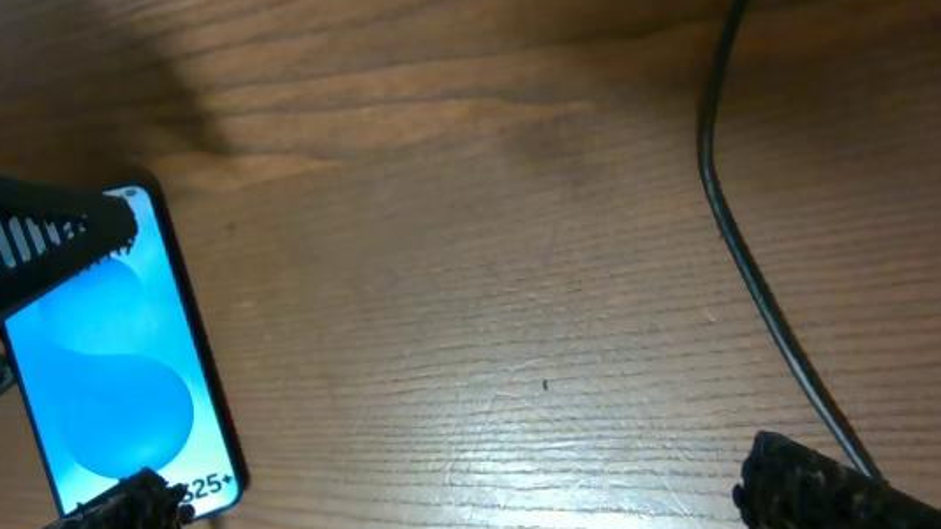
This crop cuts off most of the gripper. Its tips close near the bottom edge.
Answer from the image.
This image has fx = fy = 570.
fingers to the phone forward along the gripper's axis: 15.2 cm
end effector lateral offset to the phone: 14.9 cm left
